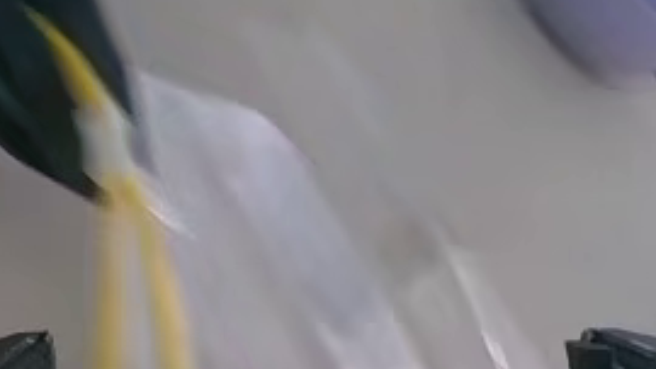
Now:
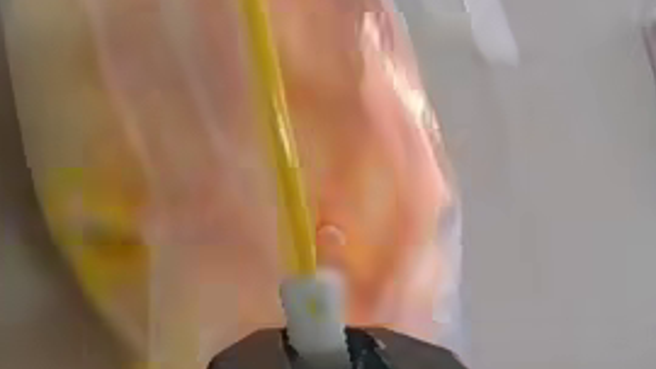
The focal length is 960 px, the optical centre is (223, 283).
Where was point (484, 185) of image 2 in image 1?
out of view
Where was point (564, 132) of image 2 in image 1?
out of view
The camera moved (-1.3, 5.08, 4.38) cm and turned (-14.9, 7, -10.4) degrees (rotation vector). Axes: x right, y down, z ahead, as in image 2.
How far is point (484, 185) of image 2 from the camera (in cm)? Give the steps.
Same point in image 1: out of view, so can't triangulate
Estimated depth ≈ 27.3 cm
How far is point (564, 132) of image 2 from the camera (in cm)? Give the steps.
Same point in image 1: out of view, so can't triangulate
Estimated depth ≈ 33.2 cm
